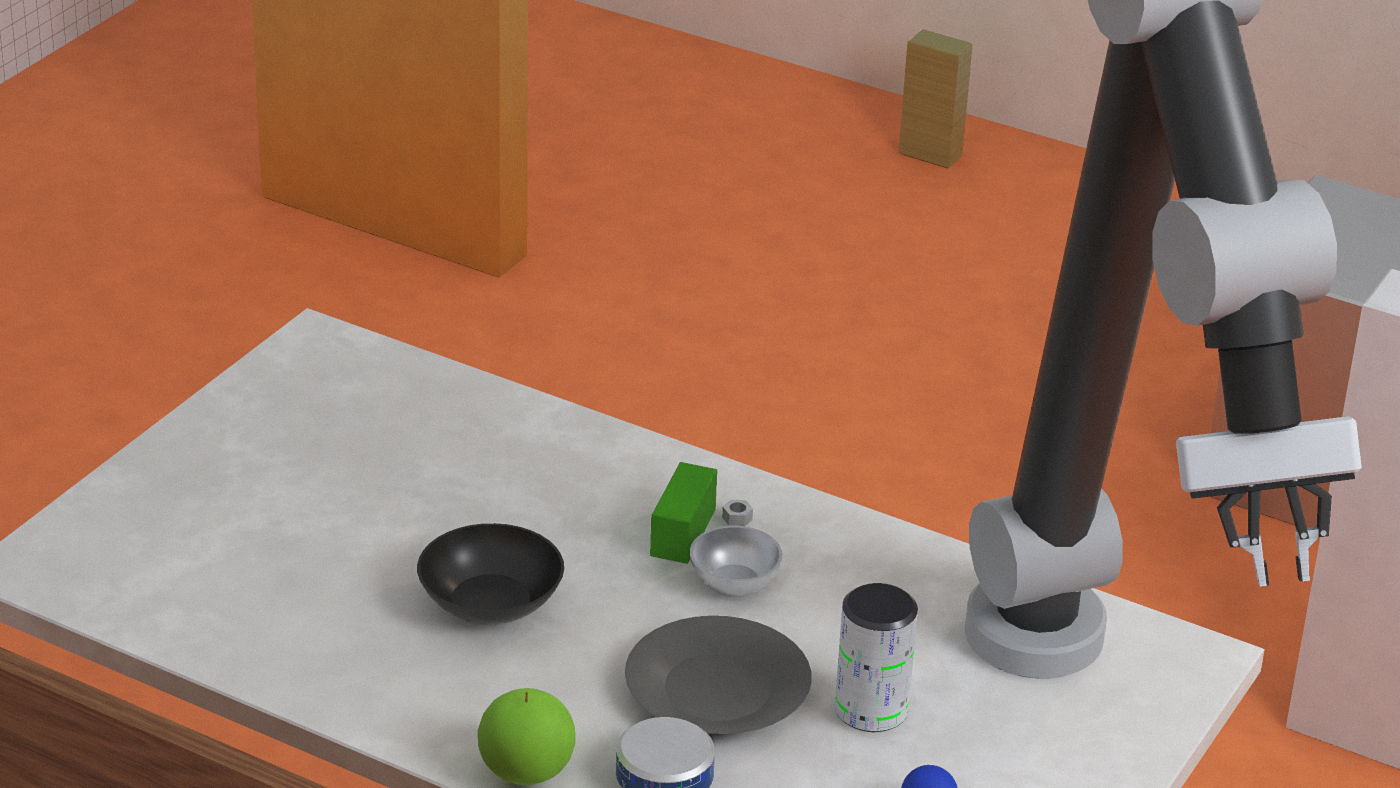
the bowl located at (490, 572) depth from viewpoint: 2.91 m
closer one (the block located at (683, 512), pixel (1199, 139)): pixel (1199, 139)
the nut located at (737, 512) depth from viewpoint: 2.99 m
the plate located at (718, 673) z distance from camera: 2.80 m
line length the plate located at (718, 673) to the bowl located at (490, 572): 0.26 m
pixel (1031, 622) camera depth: 2.81 m
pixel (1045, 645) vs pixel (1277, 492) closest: pixel (1045, 645)
